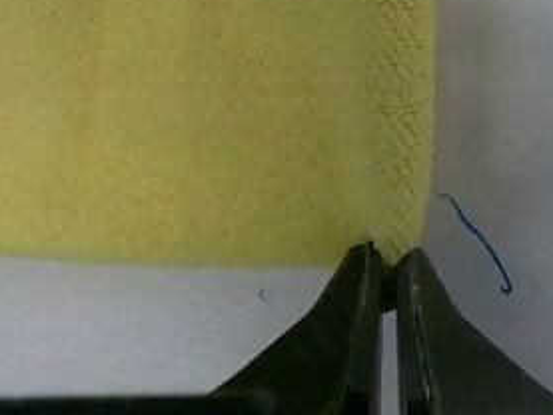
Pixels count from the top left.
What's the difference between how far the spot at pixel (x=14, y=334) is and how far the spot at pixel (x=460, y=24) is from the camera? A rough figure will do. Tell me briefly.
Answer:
0.05 metres.
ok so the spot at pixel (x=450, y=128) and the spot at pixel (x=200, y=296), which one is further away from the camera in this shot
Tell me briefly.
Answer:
The spot at pixel (x=200, y=296) sits farther back.
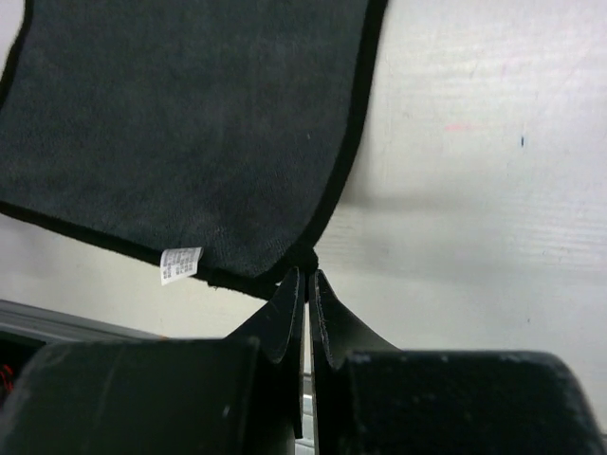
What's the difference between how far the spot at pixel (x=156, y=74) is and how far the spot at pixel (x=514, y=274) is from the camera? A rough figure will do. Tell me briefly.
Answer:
0.05 metres.
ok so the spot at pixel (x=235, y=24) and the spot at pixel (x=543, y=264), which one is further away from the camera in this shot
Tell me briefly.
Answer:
The spot at pixel (x=235, y=24) sits farther back.
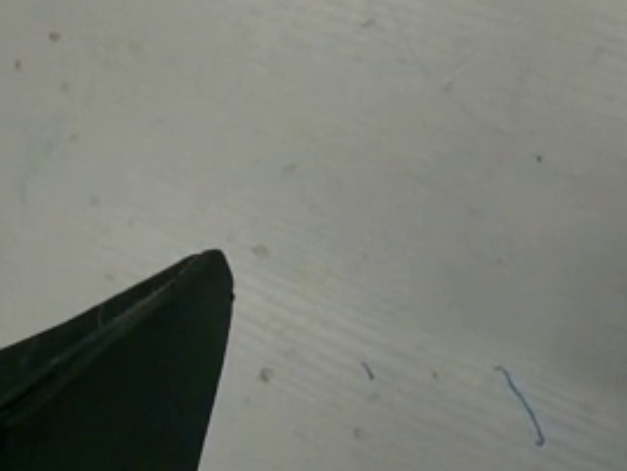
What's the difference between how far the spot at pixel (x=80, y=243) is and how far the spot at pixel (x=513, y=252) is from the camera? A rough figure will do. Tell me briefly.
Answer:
0.05 metres.
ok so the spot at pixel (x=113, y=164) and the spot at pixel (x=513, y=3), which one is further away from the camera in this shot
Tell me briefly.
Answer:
The spot at pixel (x=113, y=164) sits farther back.
